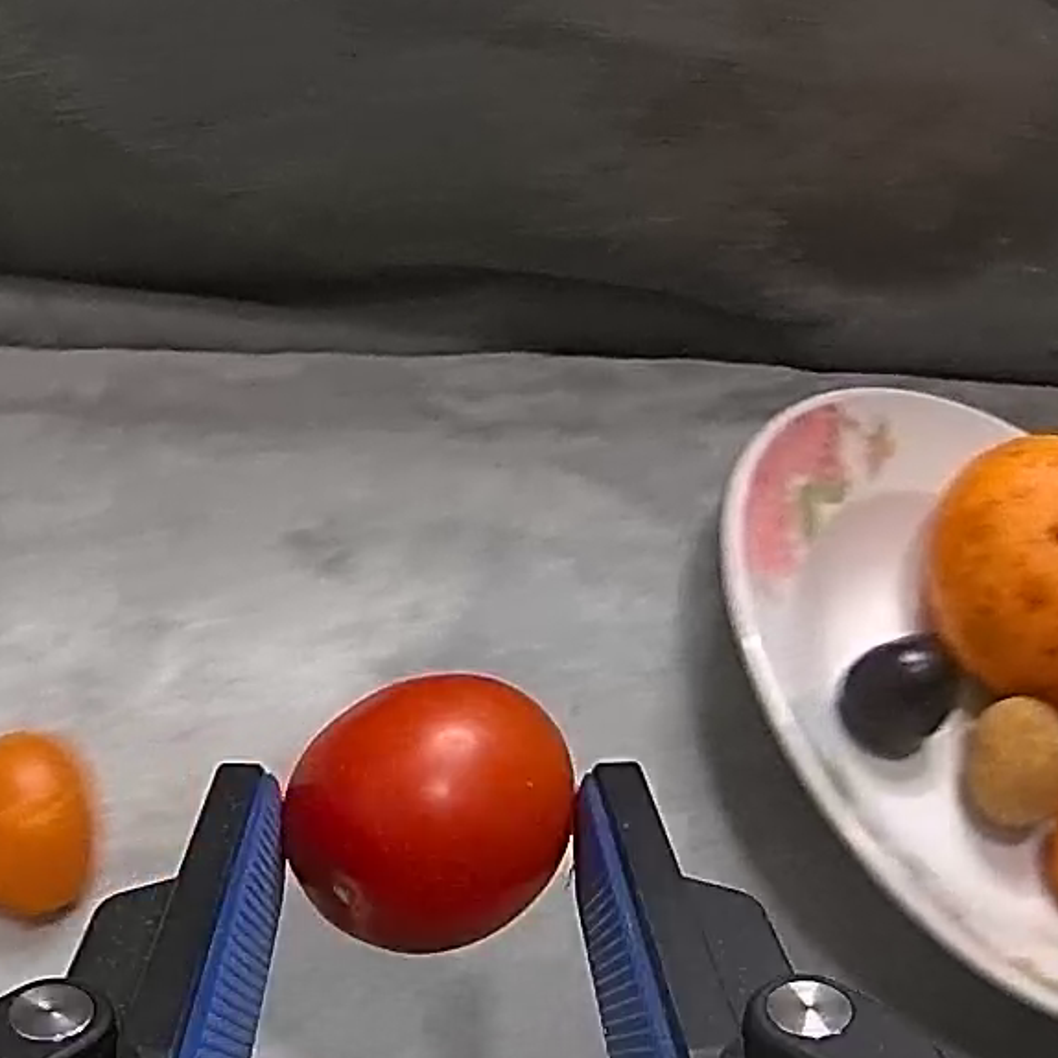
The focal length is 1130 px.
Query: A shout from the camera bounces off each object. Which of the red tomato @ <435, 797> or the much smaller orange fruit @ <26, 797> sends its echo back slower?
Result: the much smaller orange fruit
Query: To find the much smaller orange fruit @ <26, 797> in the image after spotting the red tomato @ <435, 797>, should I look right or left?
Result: left
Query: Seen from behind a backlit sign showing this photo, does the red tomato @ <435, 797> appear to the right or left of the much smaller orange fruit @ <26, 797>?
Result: left
